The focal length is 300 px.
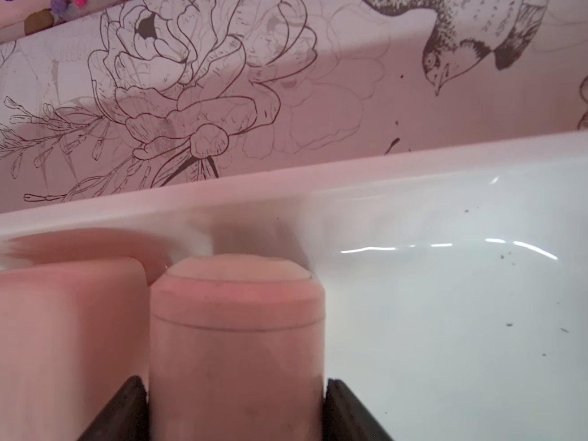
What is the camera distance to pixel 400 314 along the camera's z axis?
0.483ft

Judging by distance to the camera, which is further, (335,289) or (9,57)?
(9,57)

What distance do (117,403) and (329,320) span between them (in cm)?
10.0

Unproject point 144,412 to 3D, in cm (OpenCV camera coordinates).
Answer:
(-3.9, 4.7, 7.3)

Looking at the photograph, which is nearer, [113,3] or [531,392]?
[531,392]

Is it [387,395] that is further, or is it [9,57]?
[9,57]

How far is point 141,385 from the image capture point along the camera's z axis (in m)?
0.078

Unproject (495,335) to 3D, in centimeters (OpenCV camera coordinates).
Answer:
(8.3, 4.6, 14.6)

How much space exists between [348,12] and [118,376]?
0.183 meters

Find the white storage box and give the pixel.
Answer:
(425, 170)

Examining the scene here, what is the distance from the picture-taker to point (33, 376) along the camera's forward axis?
80 mm

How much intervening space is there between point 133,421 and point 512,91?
18.6 cm

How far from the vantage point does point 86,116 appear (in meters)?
0.165

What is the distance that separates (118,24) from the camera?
165 mm

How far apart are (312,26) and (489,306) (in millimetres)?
146

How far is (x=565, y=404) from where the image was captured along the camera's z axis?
5.69 inches

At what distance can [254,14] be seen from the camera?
15.9 cm

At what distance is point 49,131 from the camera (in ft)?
0.545

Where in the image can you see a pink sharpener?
[234, 329]
